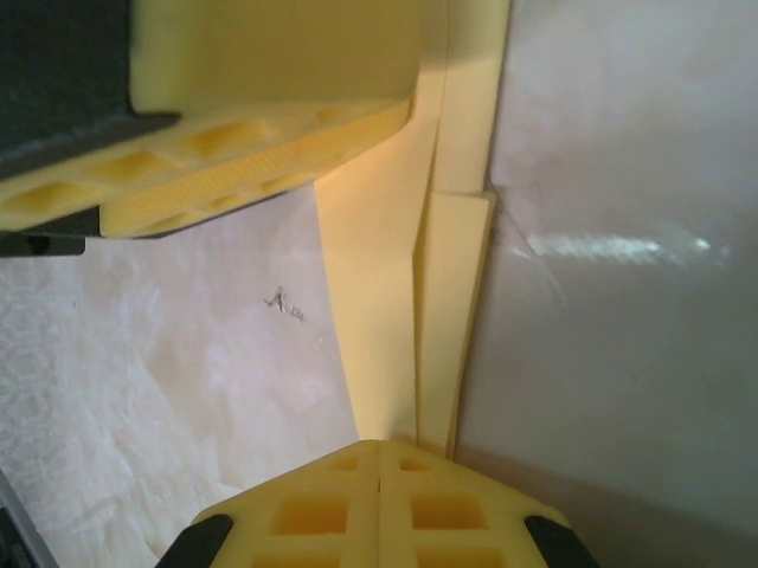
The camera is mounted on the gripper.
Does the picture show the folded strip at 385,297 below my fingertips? no
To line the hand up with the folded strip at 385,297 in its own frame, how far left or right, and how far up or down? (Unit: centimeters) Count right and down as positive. 0.1, -3.1
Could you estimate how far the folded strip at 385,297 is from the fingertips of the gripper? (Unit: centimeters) 3.4
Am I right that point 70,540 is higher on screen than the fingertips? no
